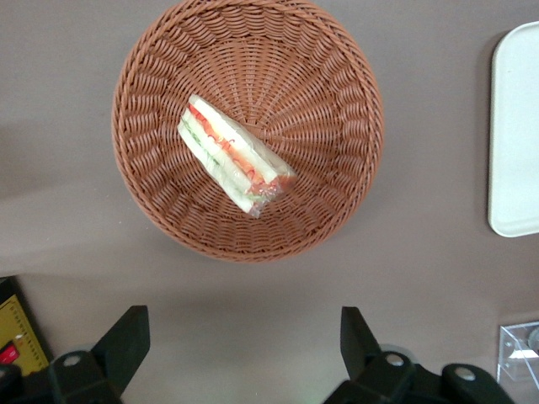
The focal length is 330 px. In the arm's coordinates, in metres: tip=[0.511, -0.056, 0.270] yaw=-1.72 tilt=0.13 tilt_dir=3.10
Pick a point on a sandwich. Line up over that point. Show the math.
Sandwich: at (236, 164)
Spot straight below the gripper: (258, 185)
Error right in the image: about -0.017 m
Error up in the image: about 0.047 m
Image right, in the arm's axes = (cos(yaw), sin(yaw)) = (cos(-1.72), sin(-1.72)) = (-0.149, -0.989)
Image up, in the arm's axes = (-sin(yaw), cos(yaw)) = (0.989, -0.149)
Move = error right * image right + error up * image up = -0.017 * (-0.149, -0.989) + 0.047 * (0.989, -0.149) = (0.049, 0.010) m
New position = tip + move = (0.511, -0.056) + (0.049, 0.010) = (0.560, -0.046) m
Length of the move = sqrt(0.049^2 + 0.010^2) = 0.050 m
Lined up before the move (within 0.02 m)? 0.050 >= 0.02, so no
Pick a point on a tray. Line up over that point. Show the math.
Tray: at (515, 126)
Spot straight below the gripper: (258, 185)
Error right in the image: about 0.325 m
Error up in the image: about 0.073 m
Image right, in the arm's axes = (cos(yaw), sin(yaw)) = (cos(-1.72), sin(-1.72)) = (-0.149, -0.989)
Image up, in the arm's axes = (-sin(yaw), cos(yaw)) = (0.989, -0.149)
Move = error right * image right + error up * image up = 0.325 * (-0.149, -0.989) + 0.073 * (0.989, -0.149) = (0.024, -0.332) m
New position = tip + move = (0.511, -0.056) + (0.024, -0.332) = (0.535, -0.388) m
Length of the move = sqrt(0.024^2 + (-0.332)^2) = 0.333 m
Lined up before the move (within 0.02 m)? 0.333 >= 0.02, so no
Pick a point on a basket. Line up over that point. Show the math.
Basket: at (337, 109)
Spot straight below the gripper: (258, 185)
Error right in the image: about 0.096 m
Error up in the image: about 0.095 m
Image right, in the arm's axes = (cos(yaw), sin(yaw)) = (cos(-1.72), sin(-1.72)) = (-0.149, -0.989)
Image up, in the arm's axes = (-sin(yaw), cos(yaw)) = (0.989, -0.149)
Move = error right * image right + error up * image up = 0.096 * (-0.149, -0.989) + 0.095 * (0.989, -0.149) = (0.080, -0.109) m
New position = tip + move = (0.511, -0.056) + (0.080, -0.109) = (0.591, -0.165) m
Length of the move = sqrt(0.080^2 + (-0.109)^2) = 0.135 m
Lined up before the move (within 0.02 m)? 0.135 >= 0.02, so no
